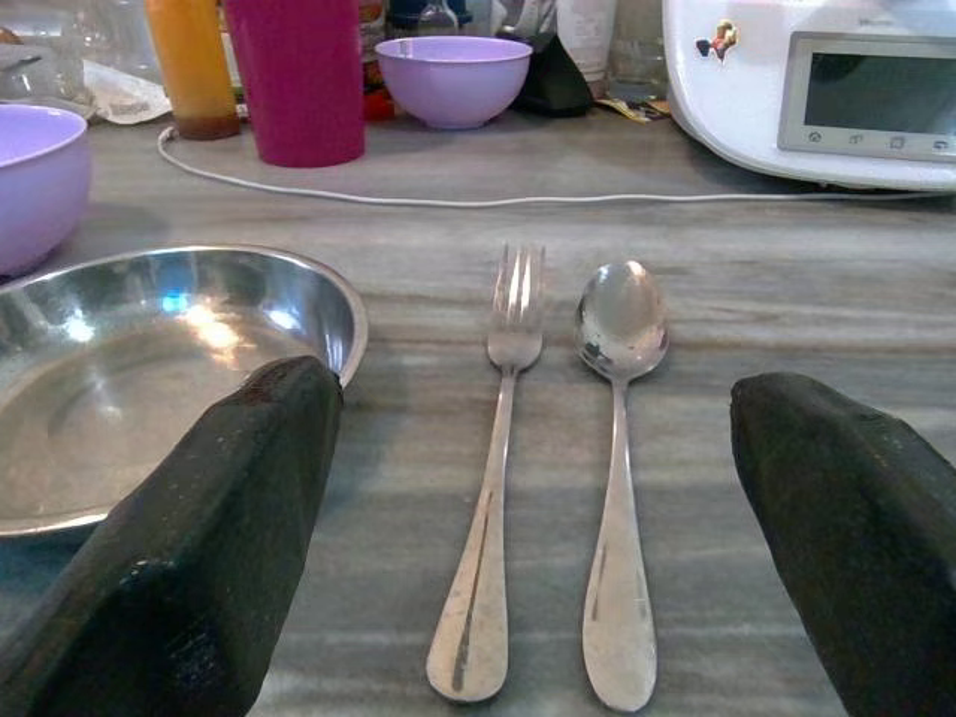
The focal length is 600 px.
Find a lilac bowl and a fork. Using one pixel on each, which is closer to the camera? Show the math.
Lilac bowl: at (456, 82), depth ≈ 49.3 cm
Fork: at (466, 665), depth ≈ 14.6 cm
Depths: 14.6 < 49.3
Closer to the camera: fork
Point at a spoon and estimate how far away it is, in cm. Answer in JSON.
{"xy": [622, 327], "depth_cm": 23.8}
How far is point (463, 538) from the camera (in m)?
0.18
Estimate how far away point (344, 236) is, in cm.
35.2
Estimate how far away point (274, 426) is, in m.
0.07
